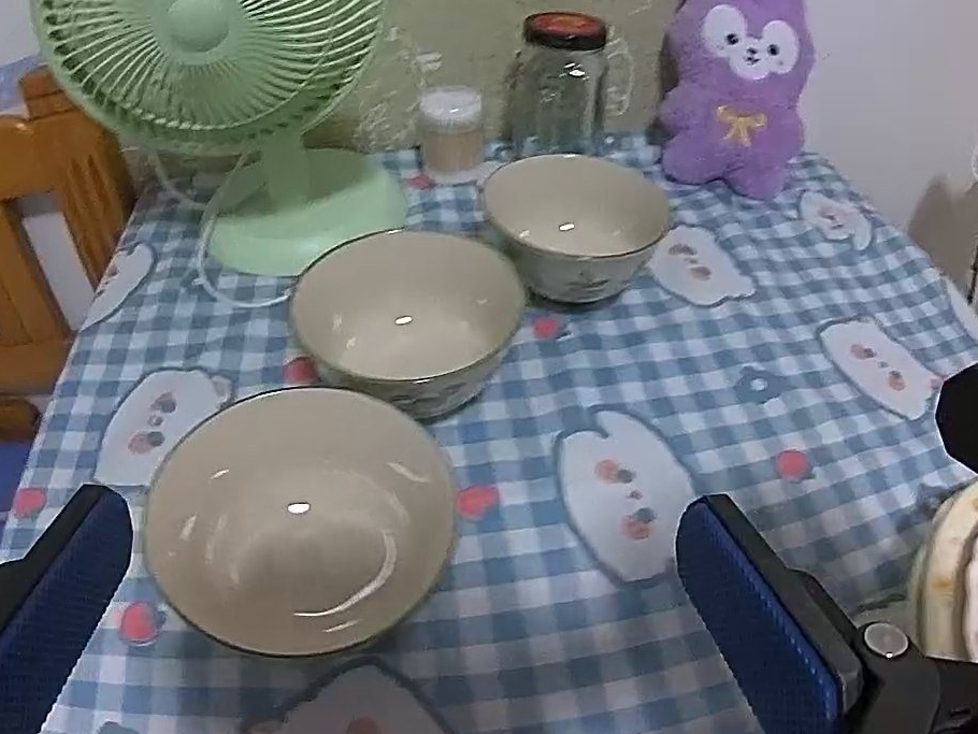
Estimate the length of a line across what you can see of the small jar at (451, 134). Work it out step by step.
Physical span ≈ 8.4 cm
Opposite edges: (449, 86), (454, 181)
Span in pixels = sqrt((454 - 449)^2 + (181 - 86)^2) = 95 px
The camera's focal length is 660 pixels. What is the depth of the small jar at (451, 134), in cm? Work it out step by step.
Depth = focal length * physical span / span in pixels = 660 * 8.4 / 95 = 58.4 cm
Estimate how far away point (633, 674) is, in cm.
24.6
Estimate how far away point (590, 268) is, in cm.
37.3
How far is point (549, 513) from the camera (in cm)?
31.8
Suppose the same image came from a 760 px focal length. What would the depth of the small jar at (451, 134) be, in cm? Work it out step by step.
Depth = focal length * physical span / span in pixels = 760 * 8.4 / 95 = 67.2 cm
